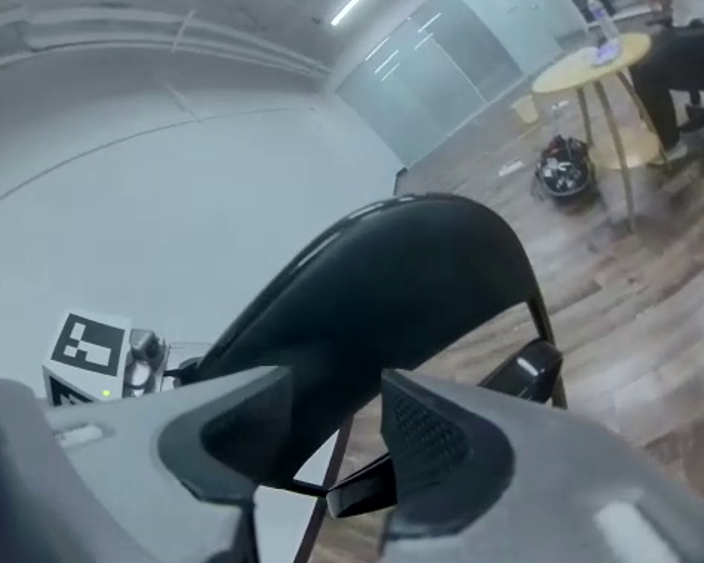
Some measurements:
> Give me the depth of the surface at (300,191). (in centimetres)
175.8 centimetres
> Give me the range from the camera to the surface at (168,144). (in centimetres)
98.1 centimetres
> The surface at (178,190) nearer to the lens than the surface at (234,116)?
yep
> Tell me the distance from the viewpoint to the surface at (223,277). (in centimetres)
102.1 centimetres
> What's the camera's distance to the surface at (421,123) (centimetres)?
365.7 centimetres
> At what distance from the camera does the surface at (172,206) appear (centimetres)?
92.1 centimetres
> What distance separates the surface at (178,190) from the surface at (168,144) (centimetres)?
39.9 centimetres
